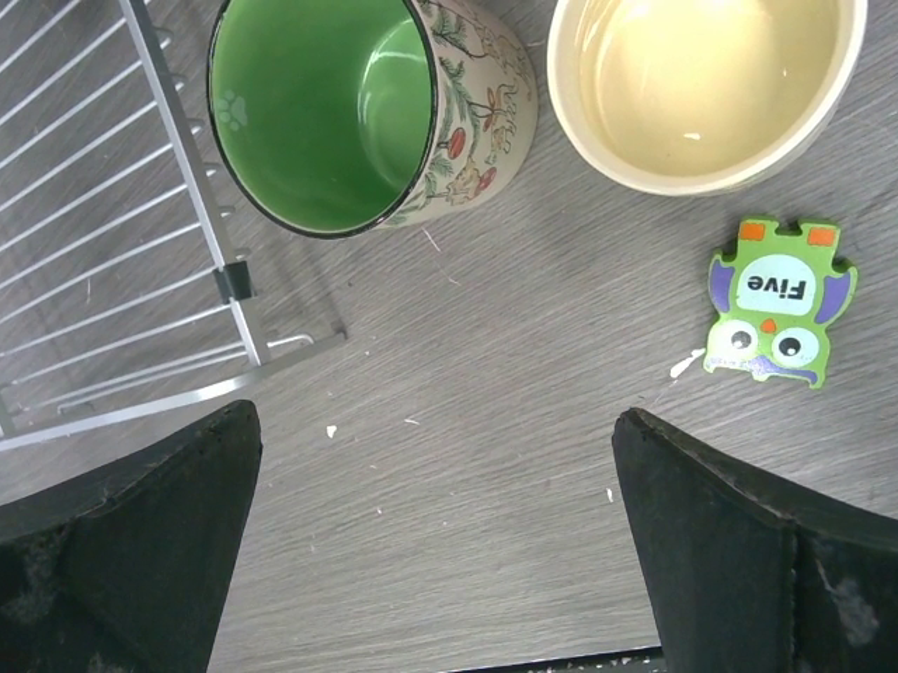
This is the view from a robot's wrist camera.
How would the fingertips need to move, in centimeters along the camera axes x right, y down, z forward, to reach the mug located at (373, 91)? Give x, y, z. (-3.5, -14.9, 16.6)
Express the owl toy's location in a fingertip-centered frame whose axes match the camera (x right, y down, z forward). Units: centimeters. (14.2, -4.2, 10.0)
